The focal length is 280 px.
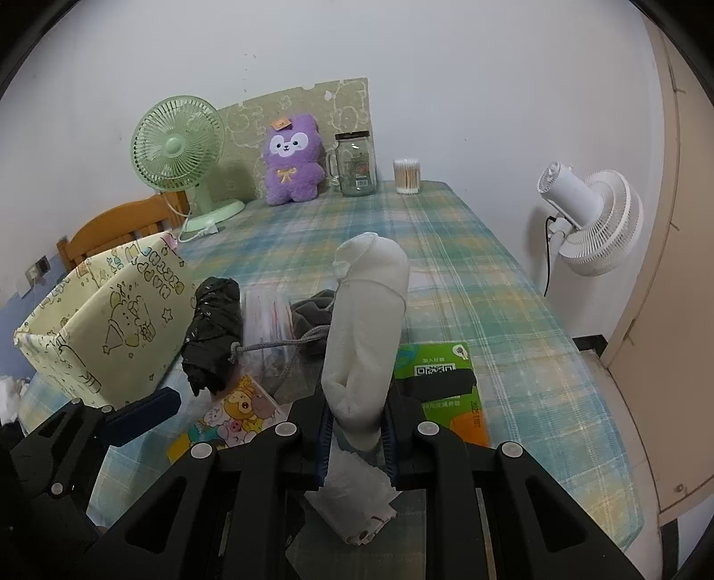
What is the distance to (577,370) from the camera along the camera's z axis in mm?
153

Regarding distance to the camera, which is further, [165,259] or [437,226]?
[437,226]

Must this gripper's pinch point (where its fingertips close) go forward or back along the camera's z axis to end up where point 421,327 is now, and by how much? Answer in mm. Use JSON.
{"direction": "forward", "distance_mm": 87}

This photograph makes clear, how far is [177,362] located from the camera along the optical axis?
21.2 centimetres

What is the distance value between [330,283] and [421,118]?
1.743 feet

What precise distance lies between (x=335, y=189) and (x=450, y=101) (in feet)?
1.224

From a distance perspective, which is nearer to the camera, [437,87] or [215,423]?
[215,423]

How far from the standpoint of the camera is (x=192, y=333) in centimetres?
16.0

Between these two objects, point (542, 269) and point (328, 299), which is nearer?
point (328, 299)

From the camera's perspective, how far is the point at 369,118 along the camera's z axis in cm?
54.6

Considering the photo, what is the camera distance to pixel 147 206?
0.655 m

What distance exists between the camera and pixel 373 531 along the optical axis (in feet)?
0.312

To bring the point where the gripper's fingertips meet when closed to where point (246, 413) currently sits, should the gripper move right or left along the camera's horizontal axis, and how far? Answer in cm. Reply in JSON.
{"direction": "left", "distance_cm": 5.7}

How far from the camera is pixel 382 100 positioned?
1.688ft

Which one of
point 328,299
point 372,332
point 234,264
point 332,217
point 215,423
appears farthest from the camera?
point 332,217

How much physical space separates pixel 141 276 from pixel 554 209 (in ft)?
3.027

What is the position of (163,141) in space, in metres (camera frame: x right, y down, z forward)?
(-0.393, -0.343, 0.387)

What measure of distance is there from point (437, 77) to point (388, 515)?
0.759m

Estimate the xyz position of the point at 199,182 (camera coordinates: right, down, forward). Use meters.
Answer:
(-0.345, -0.277, 0.496)

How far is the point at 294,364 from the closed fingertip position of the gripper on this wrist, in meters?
0.084

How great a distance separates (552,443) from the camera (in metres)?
0.119

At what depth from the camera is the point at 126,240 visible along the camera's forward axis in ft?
2.400

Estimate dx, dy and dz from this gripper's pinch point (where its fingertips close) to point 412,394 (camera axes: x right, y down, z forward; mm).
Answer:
(30, 10, 11)

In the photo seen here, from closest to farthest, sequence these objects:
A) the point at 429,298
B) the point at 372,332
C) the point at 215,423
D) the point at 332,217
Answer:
1. the point at 372,332
2. the point at 215,423
3. the point at 429,298
4. the point at 332,217

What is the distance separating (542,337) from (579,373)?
46mm

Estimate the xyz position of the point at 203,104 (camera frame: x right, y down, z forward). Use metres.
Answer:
(-0.310, -0.418, 0.385)

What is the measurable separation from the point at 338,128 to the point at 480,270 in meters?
0.520
